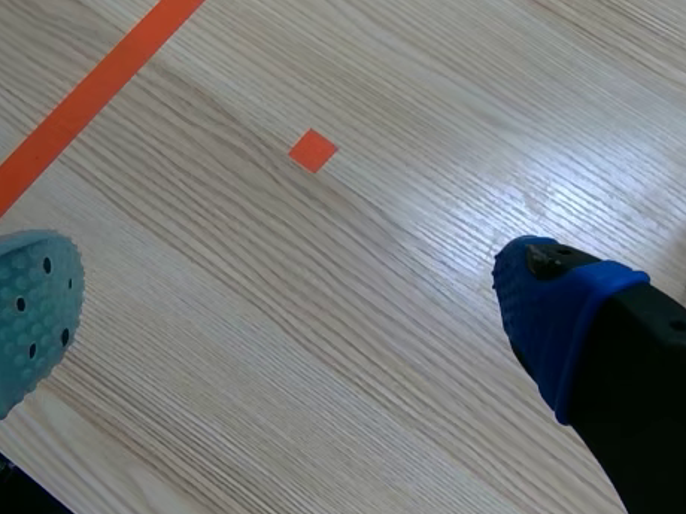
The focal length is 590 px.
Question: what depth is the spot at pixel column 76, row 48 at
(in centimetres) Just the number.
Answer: 32.8

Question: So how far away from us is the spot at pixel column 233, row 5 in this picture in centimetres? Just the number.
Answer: 34.0

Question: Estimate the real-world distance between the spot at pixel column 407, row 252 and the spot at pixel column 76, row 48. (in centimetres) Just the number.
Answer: 22.1

